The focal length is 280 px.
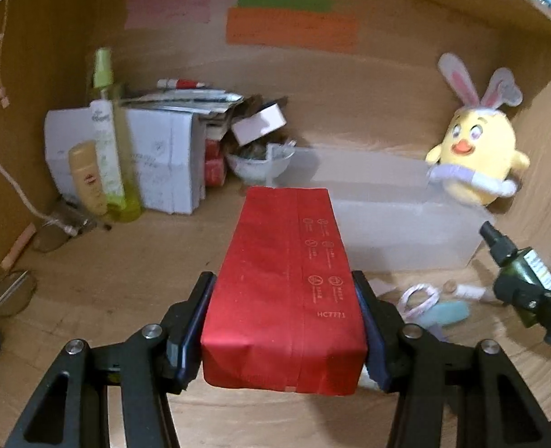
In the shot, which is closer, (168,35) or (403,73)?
(168,35)

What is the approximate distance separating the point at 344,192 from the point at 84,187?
0.363 m

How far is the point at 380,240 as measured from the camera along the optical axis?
0.831ft

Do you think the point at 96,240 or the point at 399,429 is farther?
the point at 96,240

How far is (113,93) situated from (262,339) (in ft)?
0.982

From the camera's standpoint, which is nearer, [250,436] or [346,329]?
[346,329]

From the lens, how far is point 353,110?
1.451 ft

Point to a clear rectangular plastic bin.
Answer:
[401,227]

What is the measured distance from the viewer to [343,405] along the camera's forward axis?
16.7cm

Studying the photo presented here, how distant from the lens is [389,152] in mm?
488

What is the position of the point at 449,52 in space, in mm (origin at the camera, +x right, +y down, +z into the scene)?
(325, -315, 366)

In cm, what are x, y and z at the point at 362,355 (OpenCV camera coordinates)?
(2.7, 4.2, 7.8)

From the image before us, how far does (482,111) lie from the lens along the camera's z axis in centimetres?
34.5

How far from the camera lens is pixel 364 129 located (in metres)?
0.461

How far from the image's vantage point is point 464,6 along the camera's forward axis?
27.6 cm

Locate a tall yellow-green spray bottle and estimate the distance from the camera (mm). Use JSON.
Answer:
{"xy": [111, 141], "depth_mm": 268}

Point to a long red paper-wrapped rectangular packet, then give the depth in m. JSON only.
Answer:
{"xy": [288, 277], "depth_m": 0.107}

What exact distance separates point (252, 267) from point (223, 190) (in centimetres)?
31.4

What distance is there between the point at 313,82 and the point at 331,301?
41.2cm

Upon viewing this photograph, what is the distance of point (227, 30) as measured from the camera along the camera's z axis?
354 mm
